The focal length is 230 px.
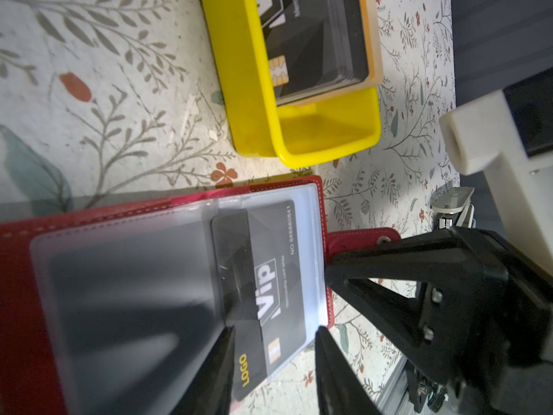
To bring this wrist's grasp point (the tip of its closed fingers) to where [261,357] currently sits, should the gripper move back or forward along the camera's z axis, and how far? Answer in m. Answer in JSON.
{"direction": "forward", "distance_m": 0.027}

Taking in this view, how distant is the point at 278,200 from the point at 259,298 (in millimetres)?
49

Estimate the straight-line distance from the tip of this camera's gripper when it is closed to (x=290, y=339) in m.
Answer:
0.049

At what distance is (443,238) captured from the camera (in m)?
0.144

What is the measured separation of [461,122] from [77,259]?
0.160 metres

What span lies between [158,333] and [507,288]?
15.0 cm

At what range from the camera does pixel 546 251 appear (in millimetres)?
100

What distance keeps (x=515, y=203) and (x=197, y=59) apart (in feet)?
0.530

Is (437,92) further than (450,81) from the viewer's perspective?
No

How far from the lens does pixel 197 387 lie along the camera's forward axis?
0.211ft

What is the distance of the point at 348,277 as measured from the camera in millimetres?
151

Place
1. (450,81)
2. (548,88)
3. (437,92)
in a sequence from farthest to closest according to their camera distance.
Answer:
(450,81) → (437,92) → (548,88)

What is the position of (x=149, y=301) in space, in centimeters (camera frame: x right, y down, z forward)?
(-4.7, 3.2, 8.4)

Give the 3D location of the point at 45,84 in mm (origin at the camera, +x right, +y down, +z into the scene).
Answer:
(-75, -37, 74)

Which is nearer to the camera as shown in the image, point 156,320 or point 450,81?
point 156,320

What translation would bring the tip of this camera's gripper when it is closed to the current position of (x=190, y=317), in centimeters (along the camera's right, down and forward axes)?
(-3.3, -0.9, 0.1)

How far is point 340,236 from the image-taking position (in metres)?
0.164

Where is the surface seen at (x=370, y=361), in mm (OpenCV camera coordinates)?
(91, 139, 225)

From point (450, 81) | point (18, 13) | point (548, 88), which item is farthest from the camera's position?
point (450, 81)

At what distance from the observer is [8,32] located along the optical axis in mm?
69

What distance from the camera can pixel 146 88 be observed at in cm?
9.4

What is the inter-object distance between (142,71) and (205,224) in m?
0.063

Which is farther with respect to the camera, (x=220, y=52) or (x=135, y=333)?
(x=220, y=52)

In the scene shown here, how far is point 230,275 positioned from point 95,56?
0.310 feet

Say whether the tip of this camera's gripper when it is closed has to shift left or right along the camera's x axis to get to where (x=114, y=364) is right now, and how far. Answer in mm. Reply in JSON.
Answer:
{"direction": "left", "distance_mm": 53}

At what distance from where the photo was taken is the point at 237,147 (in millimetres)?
119

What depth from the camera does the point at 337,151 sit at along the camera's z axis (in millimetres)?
117
